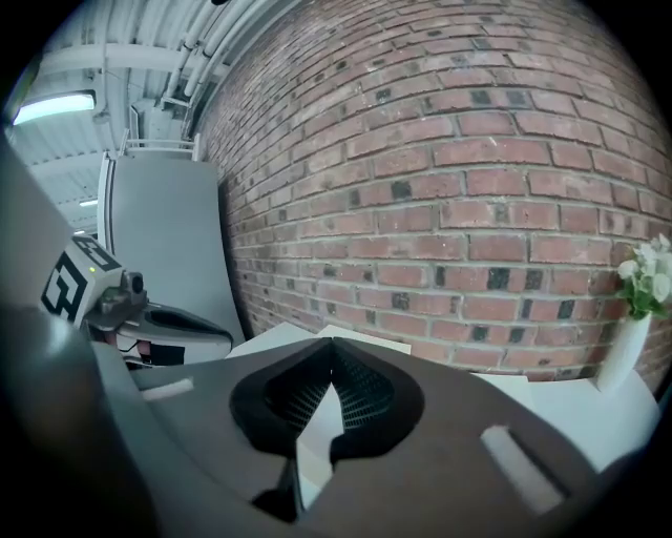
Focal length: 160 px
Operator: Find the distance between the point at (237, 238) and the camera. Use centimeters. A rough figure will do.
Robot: The point at (237, 238) sits about 71 cm away.
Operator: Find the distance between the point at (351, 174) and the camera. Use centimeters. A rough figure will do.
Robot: The point at (351, 174) sits about 34 cm away.
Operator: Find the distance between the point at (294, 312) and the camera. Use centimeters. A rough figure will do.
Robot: The point at (294, 312) sits about 56 cm away.
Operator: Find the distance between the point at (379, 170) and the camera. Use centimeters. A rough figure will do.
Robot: The point at (379, 170) sits about 30 cm away.
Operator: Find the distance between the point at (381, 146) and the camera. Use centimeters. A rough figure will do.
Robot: The point at (381, 146) sits about 28 cm away.
